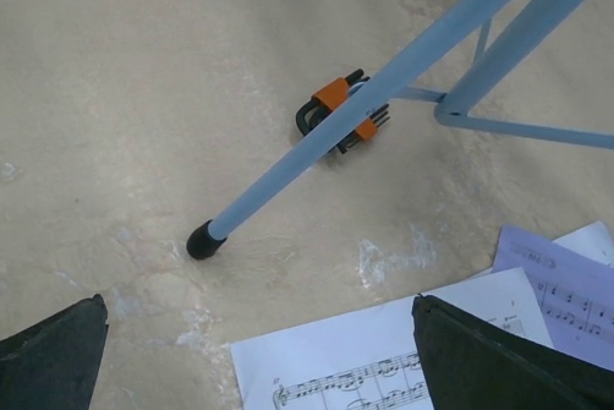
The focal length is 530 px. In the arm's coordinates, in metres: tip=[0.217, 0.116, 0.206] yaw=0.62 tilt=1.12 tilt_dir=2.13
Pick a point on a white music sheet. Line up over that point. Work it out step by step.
White music sheet: pixel (351, 395)
Spot straight below the gripper: (219, 357)
Gap right in the image ≈ 0.082 m
Gap up in the image ≈ -0.023 m
Image right, in the arm's axes = (cos(yaw), sin(yaw)) = (cos(0.62), sin(0.62)) = (0.814, 0.581)
Image up, in the arm's axes = (-sin(yaw), cos(yaw)) = (-0.581, 0.814)
Move = gap right × image right + gap up × image up = 0.082 × (0.814, 0.581) + (-0.023) × (-0.581, 0.814) = (0.080, 0.029) m
Target = tip + move = (0.217, 0.116) + (0.080, 0.029) = (0.297, 0.145) m
Distance to move = √(0.080² + 0.029²) = 0.085 m
Lined up before moving (within 0.02 m)? 0.085 ≥ 0.02, so no
